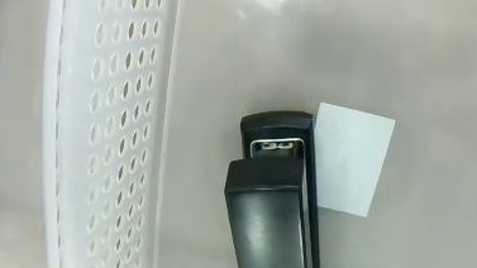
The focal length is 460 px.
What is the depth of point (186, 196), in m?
0.229
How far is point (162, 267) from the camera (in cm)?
24.6
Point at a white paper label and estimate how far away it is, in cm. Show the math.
Pixel: (351, 139)
Endpoints: (333, 209), (357, 111)
Apparent size = √((357 - 333)² + (209 - 111)²) = 101 px
Physical size ≈ 4.9 cm
Distance from the camera = focal length × physical size / apparent size = 460 × 4.9 / 101 = 22.3 cm
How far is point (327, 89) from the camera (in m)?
0.201
